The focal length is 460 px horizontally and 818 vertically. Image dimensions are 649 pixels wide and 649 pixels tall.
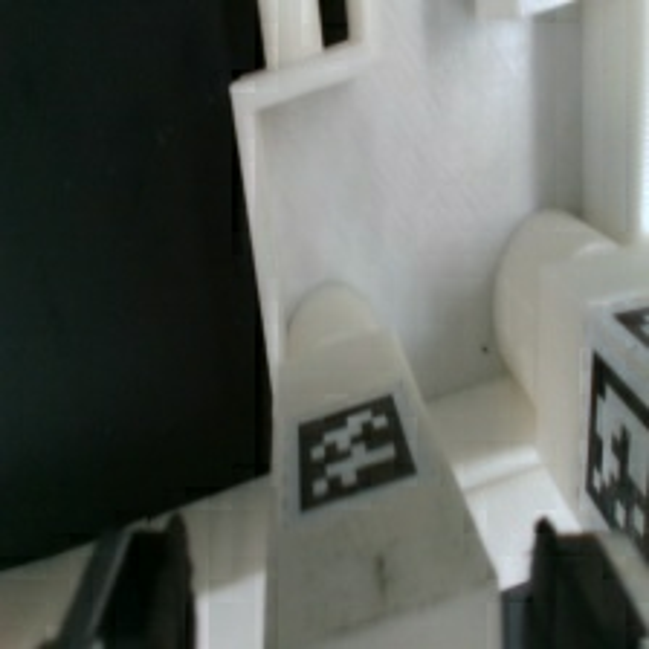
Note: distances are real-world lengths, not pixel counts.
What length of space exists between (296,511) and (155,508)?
0.090m

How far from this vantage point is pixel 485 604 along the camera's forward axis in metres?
0.062

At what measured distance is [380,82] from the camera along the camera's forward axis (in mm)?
133

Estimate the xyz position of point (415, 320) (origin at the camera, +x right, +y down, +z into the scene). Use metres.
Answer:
(0.028, 0.000, 0.147)

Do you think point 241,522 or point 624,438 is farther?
point 241,522

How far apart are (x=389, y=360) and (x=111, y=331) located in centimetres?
8.7

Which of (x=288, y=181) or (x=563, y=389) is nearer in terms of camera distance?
(x=563, y=389)

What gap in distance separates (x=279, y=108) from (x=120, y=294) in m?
0.057

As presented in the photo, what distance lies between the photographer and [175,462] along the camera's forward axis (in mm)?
149

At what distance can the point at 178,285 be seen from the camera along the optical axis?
139 millimetres

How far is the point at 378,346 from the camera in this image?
0.369ft

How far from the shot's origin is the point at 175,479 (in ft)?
0.493

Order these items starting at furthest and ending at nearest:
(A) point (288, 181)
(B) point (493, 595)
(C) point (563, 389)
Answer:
1. (A) point (288, 181)
2. (C) point (563, 389)
3. (B) point (493, 595)

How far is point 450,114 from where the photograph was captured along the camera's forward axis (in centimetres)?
13.6

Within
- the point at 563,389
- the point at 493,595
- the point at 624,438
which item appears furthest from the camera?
the point at 563,389

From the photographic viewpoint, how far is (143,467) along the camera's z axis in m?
0.149

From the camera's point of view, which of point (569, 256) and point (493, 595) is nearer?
point (493, 595)

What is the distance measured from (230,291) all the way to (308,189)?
30 mm

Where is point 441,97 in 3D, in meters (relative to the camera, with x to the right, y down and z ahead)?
(0.033, -0.037, 0.135)

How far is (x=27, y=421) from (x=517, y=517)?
0.149m

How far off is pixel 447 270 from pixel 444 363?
0.018 meters

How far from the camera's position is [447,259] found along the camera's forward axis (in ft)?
0.472

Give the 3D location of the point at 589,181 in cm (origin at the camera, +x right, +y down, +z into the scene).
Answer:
(7.9, -2.4, 13.9)
